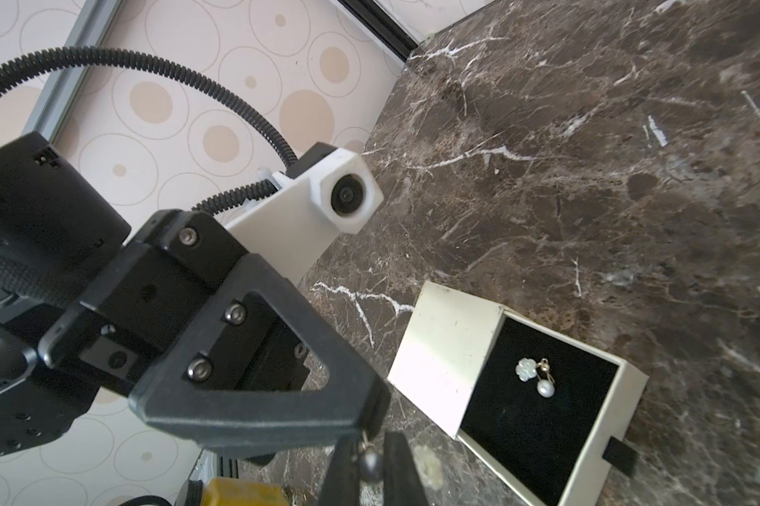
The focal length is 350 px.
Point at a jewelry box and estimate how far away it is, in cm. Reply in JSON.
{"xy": [441, 356], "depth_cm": 23.2}
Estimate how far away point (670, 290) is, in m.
0.175
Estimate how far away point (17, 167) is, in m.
0.148
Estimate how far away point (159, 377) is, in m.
0.122
